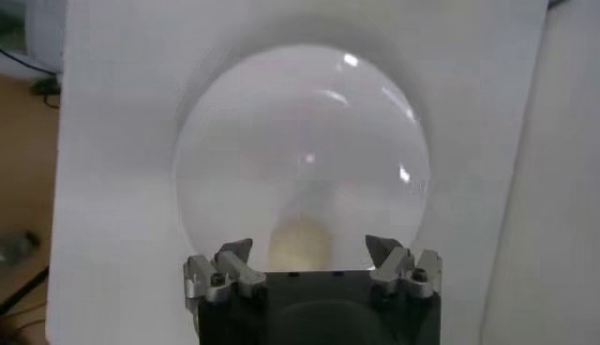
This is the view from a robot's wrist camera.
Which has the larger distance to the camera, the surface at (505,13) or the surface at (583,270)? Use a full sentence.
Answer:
Seen from the camera, of the surface at (505,13) and the surface at (583,270) the further one is the surface at (505,13).
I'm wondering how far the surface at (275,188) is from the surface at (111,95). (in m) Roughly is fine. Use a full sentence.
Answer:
The segment joining the surface at (111,95) and the surface at (275,188) has a length of 0.22 m.
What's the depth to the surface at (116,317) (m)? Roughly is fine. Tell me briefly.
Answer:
The surface at (116,317) is at a depth of 0.38 m.
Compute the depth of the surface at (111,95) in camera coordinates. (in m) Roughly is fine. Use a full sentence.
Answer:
The range from the camera to the surface at (111,95) is 0.35 m.
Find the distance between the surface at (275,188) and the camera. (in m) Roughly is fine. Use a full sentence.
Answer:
By my estimate, the surface at (275,188) is 0.39 m from the camera.
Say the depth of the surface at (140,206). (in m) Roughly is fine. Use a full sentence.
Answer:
Seen from the camera, the surface at (140,206) lies at a depth of 0.37 m.
